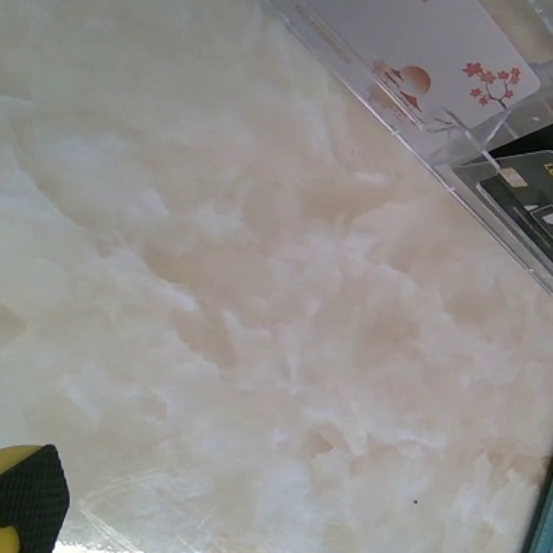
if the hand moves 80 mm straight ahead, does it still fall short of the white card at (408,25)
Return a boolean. true
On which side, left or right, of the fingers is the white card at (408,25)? right
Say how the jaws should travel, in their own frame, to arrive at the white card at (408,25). right: 22 mm, up: 61 mm, forward: 144 mm
